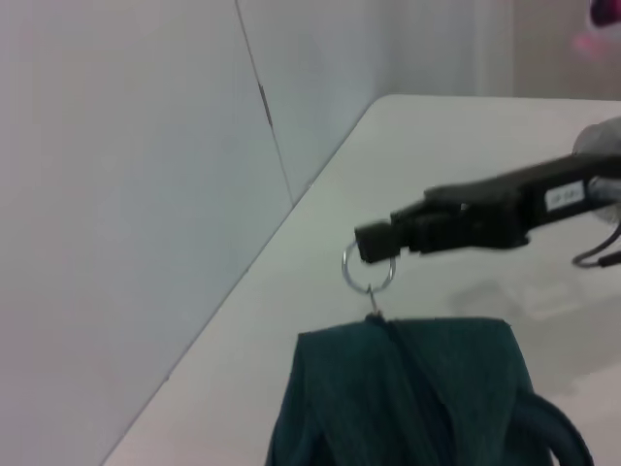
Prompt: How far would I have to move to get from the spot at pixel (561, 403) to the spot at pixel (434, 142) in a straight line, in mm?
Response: 371 mm.

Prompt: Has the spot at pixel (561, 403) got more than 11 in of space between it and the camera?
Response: Yes.

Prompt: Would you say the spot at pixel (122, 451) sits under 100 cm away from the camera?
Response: Yes.

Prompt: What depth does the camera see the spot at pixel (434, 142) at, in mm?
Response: 718 mm.

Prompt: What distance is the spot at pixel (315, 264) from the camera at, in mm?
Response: 596 mm.

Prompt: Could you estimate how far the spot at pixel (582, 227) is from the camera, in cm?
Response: 56.5 cm.

